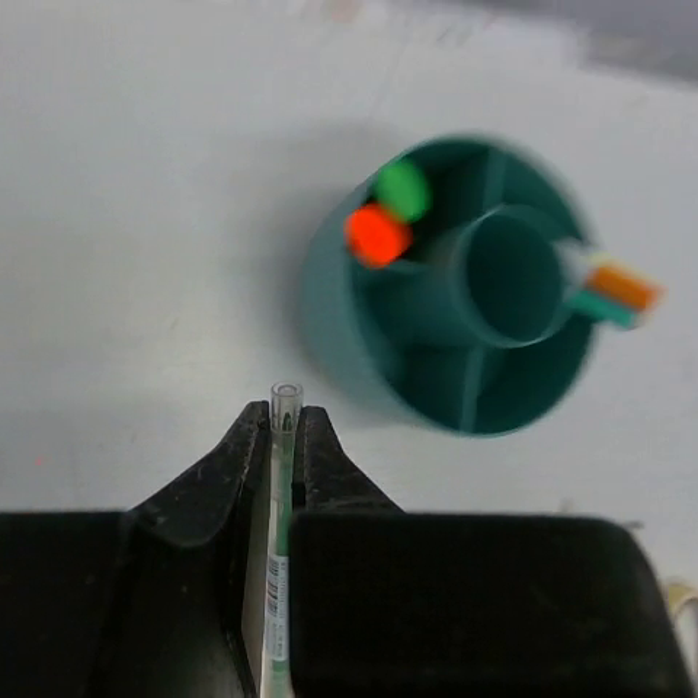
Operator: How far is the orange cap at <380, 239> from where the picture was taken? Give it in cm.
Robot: 23.9 cm
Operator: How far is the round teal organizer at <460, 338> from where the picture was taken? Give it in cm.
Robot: 26.8 cm
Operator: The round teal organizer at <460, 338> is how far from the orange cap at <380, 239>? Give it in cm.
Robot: 6.4 cm
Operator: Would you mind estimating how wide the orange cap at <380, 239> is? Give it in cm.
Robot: 2.7 cm
